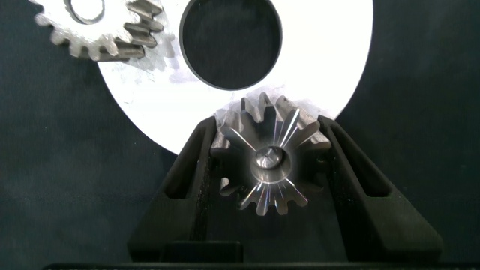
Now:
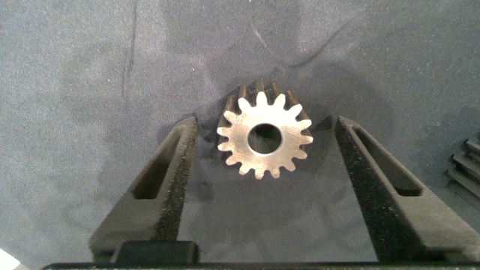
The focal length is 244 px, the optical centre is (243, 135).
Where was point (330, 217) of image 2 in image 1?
out of view
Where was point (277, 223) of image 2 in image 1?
out of view
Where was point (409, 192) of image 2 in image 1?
on the gripper
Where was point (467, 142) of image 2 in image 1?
out of view
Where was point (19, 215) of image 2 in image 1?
out of view
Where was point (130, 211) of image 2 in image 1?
on the gripper
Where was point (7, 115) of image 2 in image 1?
out of view
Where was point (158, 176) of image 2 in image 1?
on the gripper
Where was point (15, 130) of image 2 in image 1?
out of view
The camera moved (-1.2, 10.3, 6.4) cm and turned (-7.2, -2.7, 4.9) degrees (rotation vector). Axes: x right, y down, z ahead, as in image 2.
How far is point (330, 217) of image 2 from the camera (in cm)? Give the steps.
Match in image 1: out of view, so can't triangulate
Depth ≈ 15.4 cm
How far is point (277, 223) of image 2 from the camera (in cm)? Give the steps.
Match in image 1: out of view, so can't triangulate
Depth ≈ 15.6 cm
